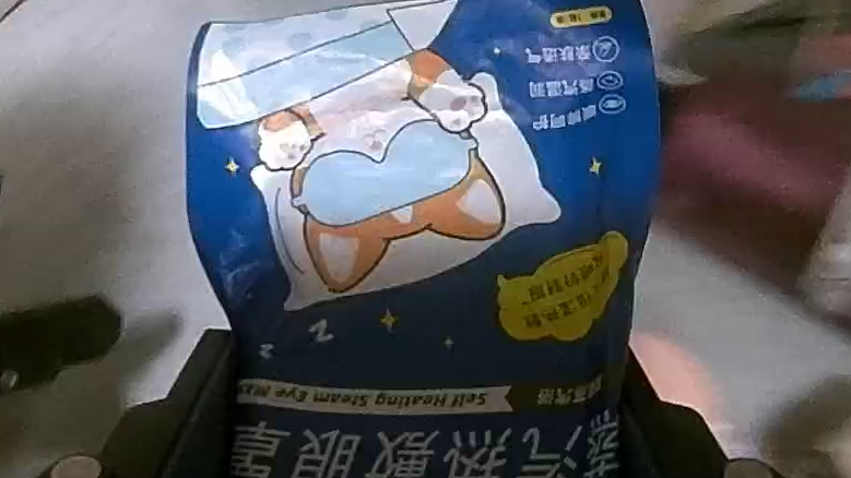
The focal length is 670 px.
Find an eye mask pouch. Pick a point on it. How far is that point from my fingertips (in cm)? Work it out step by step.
Where the fingertips would meet: at (414, 357), depth ≈ 12.9 cm
Eye mask pouch: at (427, 285), depth ≈ 11.6 cm
Forward = object depth - fingertip depth = 11.6 - 12.9 = -1.3 cm
Right of the fingertips ≈ 0.2 cm
Down from the fingertips ≈ -1.7 cm
Straight-line distance = √(forward² + right² + down²) = √((-1.3)² + 0.2² + (-1.7)²) = 2.1 cm
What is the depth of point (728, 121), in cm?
17.6
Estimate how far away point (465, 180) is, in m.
0.12
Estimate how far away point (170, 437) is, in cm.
8.6
